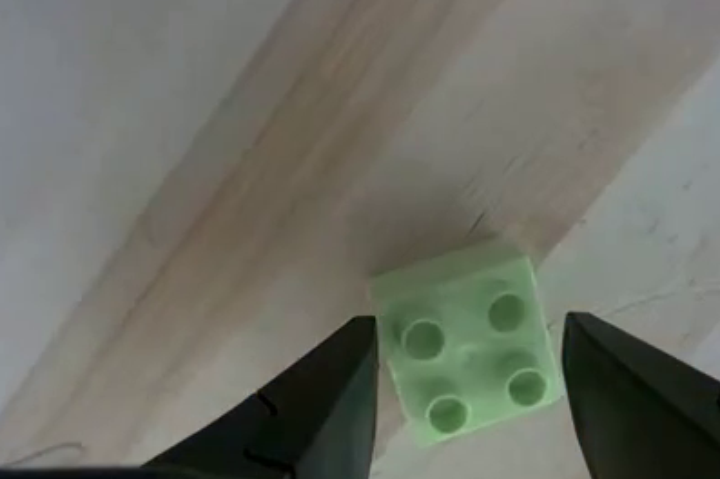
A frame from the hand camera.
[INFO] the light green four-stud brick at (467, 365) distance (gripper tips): 0.006 meters
